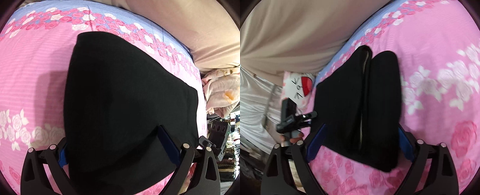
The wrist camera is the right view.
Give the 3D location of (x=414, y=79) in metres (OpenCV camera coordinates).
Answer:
(0.072, -0.023, 0.105)

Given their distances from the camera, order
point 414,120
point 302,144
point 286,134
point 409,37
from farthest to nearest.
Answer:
1. point 286,134
2. point 409,37
3. point 414,120
4. point 302,144

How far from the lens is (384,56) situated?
135 mm

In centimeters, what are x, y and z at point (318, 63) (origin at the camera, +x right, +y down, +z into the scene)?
(-30.6, -24.2, 58.3)

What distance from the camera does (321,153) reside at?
229 mm

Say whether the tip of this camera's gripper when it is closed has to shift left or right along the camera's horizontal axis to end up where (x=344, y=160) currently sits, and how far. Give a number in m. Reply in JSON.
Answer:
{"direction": "left", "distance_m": 0.034}

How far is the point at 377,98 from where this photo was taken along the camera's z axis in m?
0.120

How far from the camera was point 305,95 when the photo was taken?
73.0 cm

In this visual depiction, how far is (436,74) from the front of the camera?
0.262ft

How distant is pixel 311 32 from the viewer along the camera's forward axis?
29.0 cm

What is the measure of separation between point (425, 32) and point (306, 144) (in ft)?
0.768

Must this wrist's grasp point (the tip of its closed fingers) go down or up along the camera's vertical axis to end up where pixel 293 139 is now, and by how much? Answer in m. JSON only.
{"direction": "down", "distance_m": 0.099}

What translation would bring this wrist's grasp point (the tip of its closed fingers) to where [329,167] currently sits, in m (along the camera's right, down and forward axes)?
(-0.081, 0.147, 0.047)

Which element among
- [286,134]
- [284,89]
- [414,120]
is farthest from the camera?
[284,89]

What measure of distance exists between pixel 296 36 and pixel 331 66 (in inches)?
10.79

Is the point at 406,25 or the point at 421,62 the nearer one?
the point at 421,62

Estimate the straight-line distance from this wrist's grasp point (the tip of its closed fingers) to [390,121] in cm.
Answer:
4.6

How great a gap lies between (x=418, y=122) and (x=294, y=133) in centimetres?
32.5

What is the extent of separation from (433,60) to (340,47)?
1.644 ft

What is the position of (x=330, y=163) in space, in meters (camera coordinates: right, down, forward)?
(-0.076, 0.169, 0.177)

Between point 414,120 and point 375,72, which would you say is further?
point 375,72

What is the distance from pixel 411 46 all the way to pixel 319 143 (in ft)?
0.641

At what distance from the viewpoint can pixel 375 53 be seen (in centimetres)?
19.6

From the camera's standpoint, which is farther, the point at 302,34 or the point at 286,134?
the point at 302,34

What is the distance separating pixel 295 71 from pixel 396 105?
2.847 ft

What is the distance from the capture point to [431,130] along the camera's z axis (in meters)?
0.070

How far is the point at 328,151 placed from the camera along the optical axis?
201 mm
